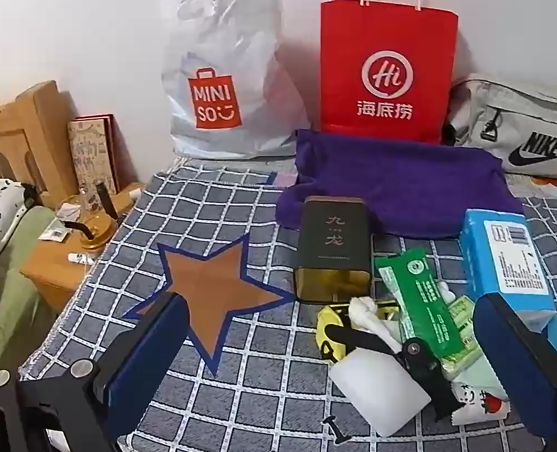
Which is further off, the spot at pixel <539, 191> or the spot at pixel <531, 317>? Answer in a sentence.
The spot at pixel <539, 191>, it's more distant.

Depth reading at the spot at pixel <250, 376>? Use meters. Tell me briefly.
0.310 m.

Determine whether the spot at pixel <127, 383> is located at a distance greater than 0.03 m from the camera.
yes

Give me the depth of the spot at pixel <372, 80>. Use meters. Answer in a sentence.
It's 0.511 m away.

How much distance separates the camera from the spot at pixel <311, 382>? Use meters. Answer in a sentence.
The depth is 0.301 m.

What's the depth to the spot at pixel <428, 342>? Use meters. Answer in a sentence.
I'd say 0.269 m.

